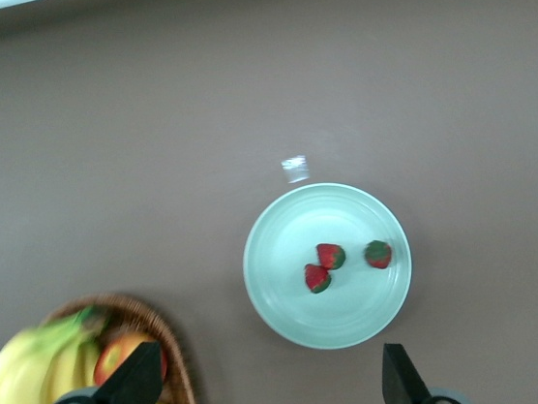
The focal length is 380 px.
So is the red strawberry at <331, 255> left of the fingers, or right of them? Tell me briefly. From what I can see, right.
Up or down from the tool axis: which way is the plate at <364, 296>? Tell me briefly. Move down.
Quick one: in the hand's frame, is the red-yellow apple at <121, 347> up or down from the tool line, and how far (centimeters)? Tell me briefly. You'd move 12.0 cm down.
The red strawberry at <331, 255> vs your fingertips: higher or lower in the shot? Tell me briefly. In the shot, the red strawberry at <331, 255> appears higher than the fingertips.
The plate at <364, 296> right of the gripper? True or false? True
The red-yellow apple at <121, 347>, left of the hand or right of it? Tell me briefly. Hmm, left.
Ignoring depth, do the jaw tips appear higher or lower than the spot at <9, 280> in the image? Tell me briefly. The jaw tips are lower in the image.
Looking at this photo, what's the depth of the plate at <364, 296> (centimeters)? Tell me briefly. It's about 45.8 cm away.
